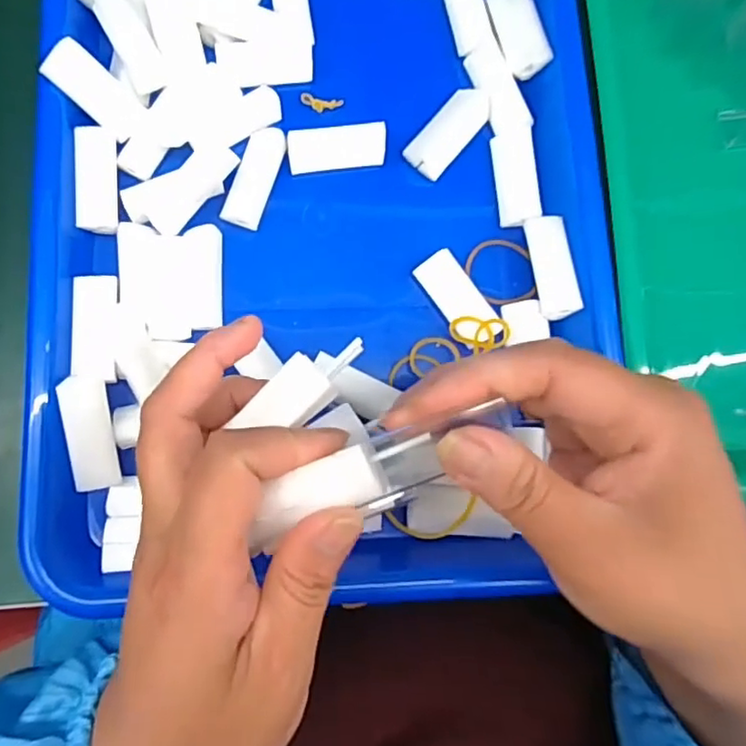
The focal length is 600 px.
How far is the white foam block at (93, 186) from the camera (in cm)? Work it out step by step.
Edge pixels: (96, 126), (96, 233)
True span ~ 4.8 cm
Span in the image = 233 - 126 = 107 px
Depth = focal length * true span / span in the image = 600 * 4.8 / 107 = 26.9 cm
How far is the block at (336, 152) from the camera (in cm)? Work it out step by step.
Edge pixels: (287, 152), (386, 143)
True span ~ 4.7 cm
Span in the image = sqrt((386 - 287)**2 + (152 - 143)**2) = 99 px
Depth = focal length * true span / span in the image = 600 * 4.7 / 99 = 28.5 cm
